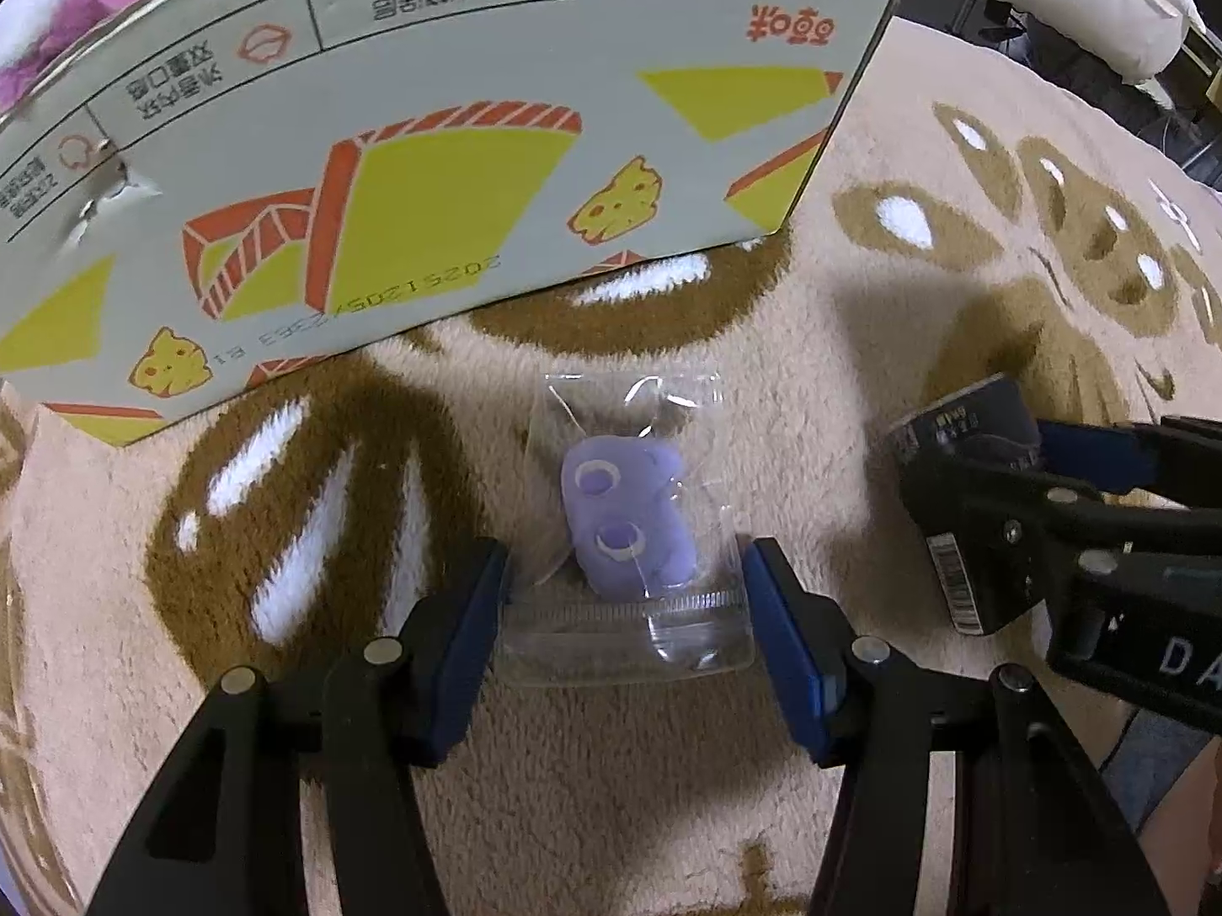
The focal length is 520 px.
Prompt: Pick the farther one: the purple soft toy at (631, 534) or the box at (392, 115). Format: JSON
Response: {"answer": "purple soft toy"}

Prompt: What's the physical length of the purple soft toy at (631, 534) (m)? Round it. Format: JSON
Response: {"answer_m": 0.04}

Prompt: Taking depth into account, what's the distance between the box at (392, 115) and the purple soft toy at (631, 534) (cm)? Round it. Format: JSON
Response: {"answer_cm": 10}

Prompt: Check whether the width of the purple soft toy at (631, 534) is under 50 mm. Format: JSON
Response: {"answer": true}

